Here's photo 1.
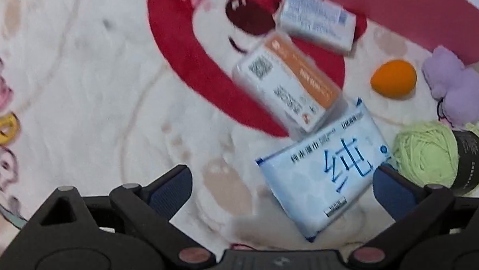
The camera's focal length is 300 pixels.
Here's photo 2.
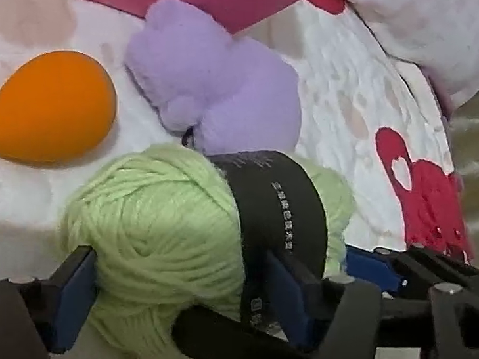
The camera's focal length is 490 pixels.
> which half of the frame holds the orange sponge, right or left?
Left.
